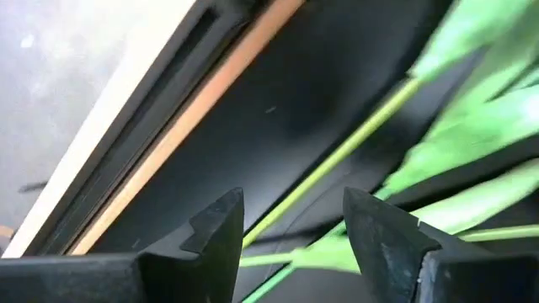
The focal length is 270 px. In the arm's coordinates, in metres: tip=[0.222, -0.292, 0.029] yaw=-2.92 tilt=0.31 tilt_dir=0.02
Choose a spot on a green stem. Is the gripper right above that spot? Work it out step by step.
Green stem: at (338, 160)
Where the gripper would land: (313, 172)
Offset right in the picture ≈ 0.011 m
Offset up in the picture ≈ 0.008 m
Picture right, in the arm's axes = (cos(yaw), sin(yaw)) = (cos(-2.92), sin(-2.92)) = (-0.976, -0.220)
Picture up, in the arm's axes = (-sin(yaw), cos(yaw)) = (0.220, -0.976)
Move = offset right × picture right + offset up × picture up = 0.011 × (-0.976, -0.220) + 0.008 × (0.220, -0.976) = (-0.009, -0.010) m
Target = tip + move = (0.222, -0.292) + (-0.009, -0.010) = (0.213, -0.302) m
Distance to move = √((-0.009)² + (-0.010)²) = 0.013 m
Lined up (within 0.02 m)? 0.013 < 0.02, so yes
